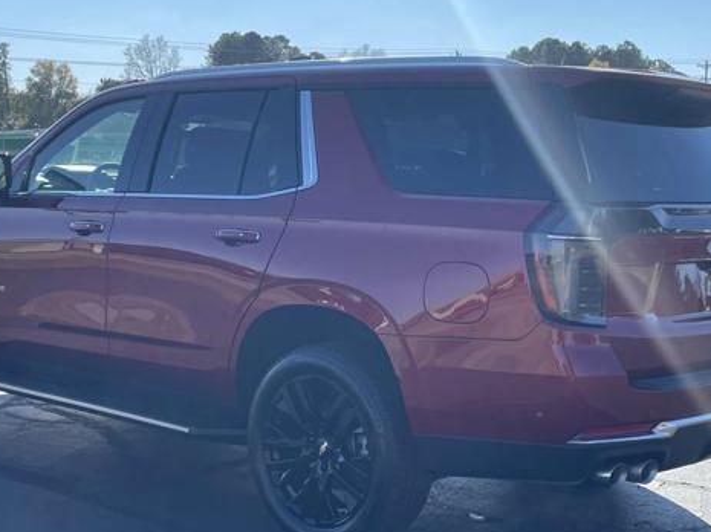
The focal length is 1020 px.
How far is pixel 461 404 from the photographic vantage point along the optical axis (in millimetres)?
3995

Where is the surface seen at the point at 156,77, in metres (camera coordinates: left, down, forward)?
(1.08, -1.03, 5.56)

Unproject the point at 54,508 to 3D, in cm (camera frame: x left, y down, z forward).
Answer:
(148, 119, 501)

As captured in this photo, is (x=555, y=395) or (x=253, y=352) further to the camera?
(x=253, y=352)

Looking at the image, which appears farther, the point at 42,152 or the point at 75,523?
the point at 42,152

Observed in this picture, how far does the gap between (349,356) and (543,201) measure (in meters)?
1.14

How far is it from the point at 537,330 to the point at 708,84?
5.09ft

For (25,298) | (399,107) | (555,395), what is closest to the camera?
(555,395)

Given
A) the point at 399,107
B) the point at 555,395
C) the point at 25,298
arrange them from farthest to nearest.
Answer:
the point at 25,298 > the point at 399,107 > the point at 555,395

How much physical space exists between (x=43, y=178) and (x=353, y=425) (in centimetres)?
264

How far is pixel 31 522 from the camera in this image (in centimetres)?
481

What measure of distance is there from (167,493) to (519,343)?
2345 millimetres

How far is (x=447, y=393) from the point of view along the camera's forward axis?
4.02 metres

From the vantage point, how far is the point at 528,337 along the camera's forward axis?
12.5 ft

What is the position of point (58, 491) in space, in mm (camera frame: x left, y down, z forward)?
(1536, 1168, 5275)

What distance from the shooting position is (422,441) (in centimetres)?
414

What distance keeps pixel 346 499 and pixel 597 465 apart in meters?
1.19

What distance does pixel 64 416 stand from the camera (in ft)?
22.6

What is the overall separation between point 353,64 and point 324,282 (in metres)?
1.04

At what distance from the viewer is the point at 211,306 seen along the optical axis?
4.80m

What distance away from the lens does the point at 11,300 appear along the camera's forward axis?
5.87 meters

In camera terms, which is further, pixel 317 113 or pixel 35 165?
pixel 35 165

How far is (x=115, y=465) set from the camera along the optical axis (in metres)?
5.77
